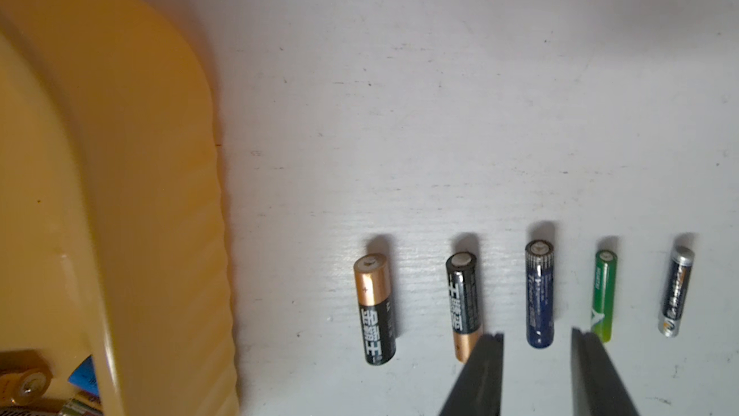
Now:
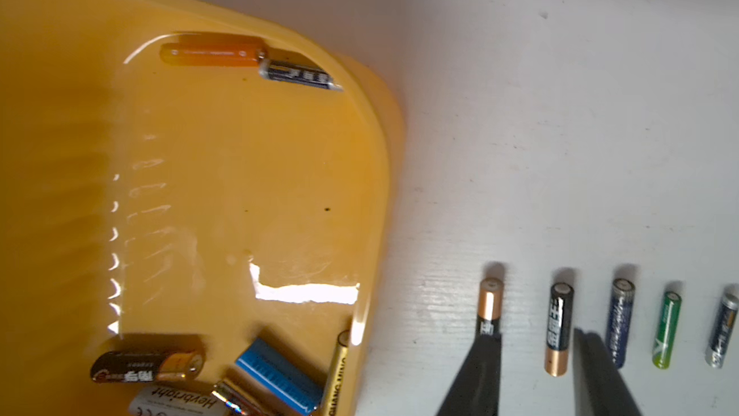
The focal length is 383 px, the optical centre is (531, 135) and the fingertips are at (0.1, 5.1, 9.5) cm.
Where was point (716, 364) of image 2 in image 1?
[670, 332]
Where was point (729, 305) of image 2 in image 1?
[680, 261]
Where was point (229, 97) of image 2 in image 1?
out of view
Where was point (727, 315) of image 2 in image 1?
[679, 273]
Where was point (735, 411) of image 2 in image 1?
[702, 380]
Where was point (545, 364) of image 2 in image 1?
[455, 349]
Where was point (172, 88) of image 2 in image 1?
out of view
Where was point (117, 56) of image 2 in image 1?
out of view
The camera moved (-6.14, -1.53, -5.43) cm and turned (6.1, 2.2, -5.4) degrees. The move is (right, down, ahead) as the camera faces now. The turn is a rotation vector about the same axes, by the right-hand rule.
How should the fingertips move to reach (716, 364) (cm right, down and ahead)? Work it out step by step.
Same point in image 1: (670, 332)
Lens distortion: small
With the camera's turn undone = (670, 332) rotated by (-6.1, -2.2, 5.4) degrees = (640, 396)
Parallax in x = 640 − 716 = -76 px
Pixels from centre = 640 − 531 = 109 px
Depth = (focal length × move right − pixels from centre × move ahead) ÷ parallax = (383 × (-6.14) − 109 × (-5.43)) ÷ (-76) = (-2351.62 − (-591.87)) ÷ (-76) = -1759.75 ÷ (-76) = 23.2 cm
Right of the camera ≈ 11.3 cm
Down from the camera ≈ 13.0 cm
From the fingertips = (right, down, depth) − fingertips = (11.3, 13.0, 23.2) − (0.1, 5.1, 9.5) = (11.2, 7.9, 13.7) cm
Between the fingers? no
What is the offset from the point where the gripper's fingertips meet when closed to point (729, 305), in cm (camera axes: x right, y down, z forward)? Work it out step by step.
Same point in image 1: (680, 261)
Lens distortion: small
With the camera's turn undone = (680, 261) rotated by (-6.1, -2.2, 5.4) degrees = (655, 319)
Parallax in x = 655 − 729 = -74 px
Pixels from centre = 655 − 531 = 124 px
Depth = (focal length × move right − pixels from centre × move ahead) ÷ parallax = (383 × (-6.14) − 124 × (-5.43)) ÷ (-74) = (-2351.62 − (-673.32)) ÷ (-74) = -1678.3 ÷ (-74) = 22.7 cm
Right of the camera ≈ 11.8 cm
Down from the camera ≈ 9.4 cm
From the fingertips = (right, down, depth) − fingertips = (11.8, 9.4, 22.7) − (0.1, 5.1, 9.5) = (11.7, 4.3, 13.2) cm
Between the fingers? no
